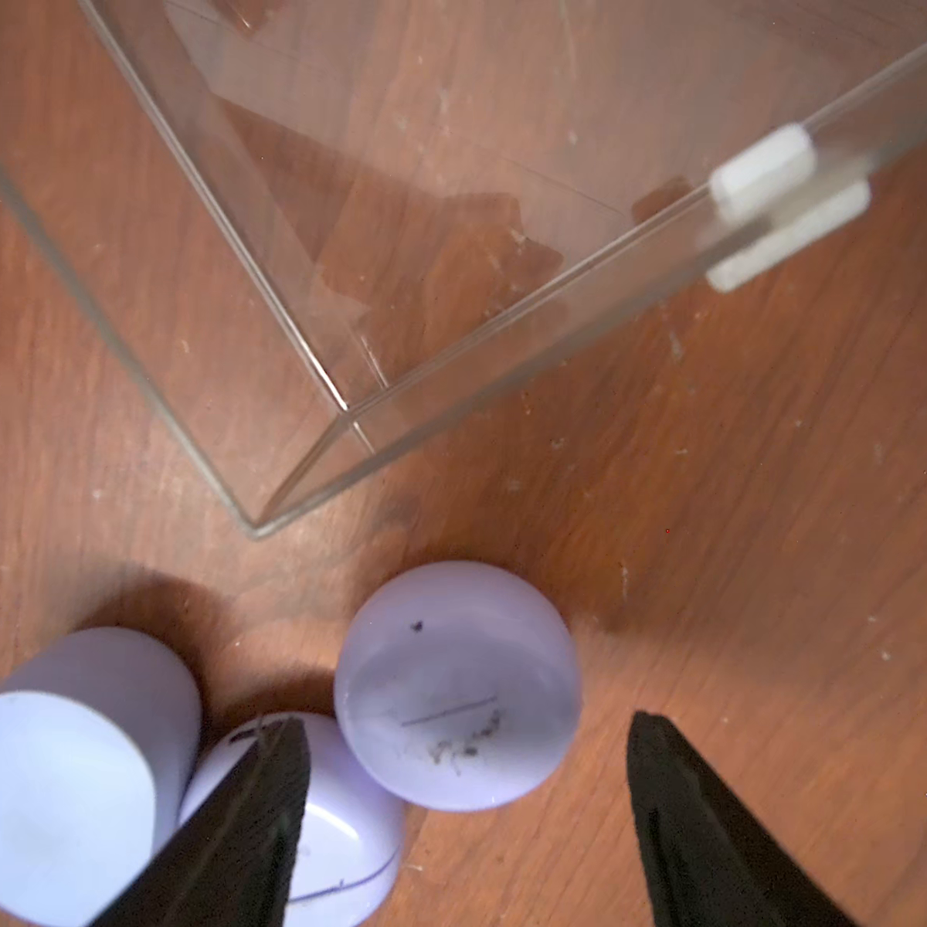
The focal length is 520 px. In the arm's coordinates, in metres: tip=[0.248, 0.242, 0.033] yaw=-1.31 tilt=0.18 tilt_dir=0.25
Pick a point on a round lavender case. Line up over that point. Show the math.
Round lavender case: at (459, 682)
Going straight down, the gripper lands at: (476, 751)
Offset right in the picture ≈ -0.003 m
Offset up in the picture ≈ 0.012 m
Picture right, in the arm's axes = (cos(yaw), sin(yaw)) = (cos(-1.31), sin(-1.31)) = (0.258, -0.966)
Picture up, in the arm's axes = (-sin(yaw), cos(yaw)) = (0.966, 0.258)
Move = offset right * picture right + offset up * picture up = -0.003 * (0.258, -0.966) + 0.012 * (0.966, 0.258) = (0.011, 0.006) m
Goal = tip + move = (0.248, 0.242) + (0.011, 0.006) = (0.259, 0.248) m
Distance to move = sqrt(0.011^2 + 0.006^2) = 0.013 m
Lined up to begin with (within 0.02 m)? 0.013 < 0.02, so yes
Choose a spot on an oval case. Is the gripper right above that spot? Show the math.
Oval case: at (69, 769)
Going straight down, the gripper lands at: (476, 751)
Offset right in the picture ≈ -0.077 m
Offset up in the picture ≈ -0.006 m
Picture right, in the arm's axes = (cos(yaw), sin(yaw)) = (cos(-1.31), sin(-1.31)) = (0.258, -0.966)
Picture up, in the arm's axes = (-sin(yaw), cos(yaw)) = (0.966, 0.258)
Move = offset right * picture right + offset up * picture up = -0.077 * (0.258, -0.966) + (-0.006) * (0.966, 0.258) = (-0.026, 0.073) m
Goal = tip + move = (0.248, 0.242) + (-0.026, 0.073) = (0.222, 0.315) m
Distance to move = sqrt((-0.026)^2 + 0.073^2) = 0.077 m
Lined up (within 0.02 m)? 0.077 >= 0.02, so no
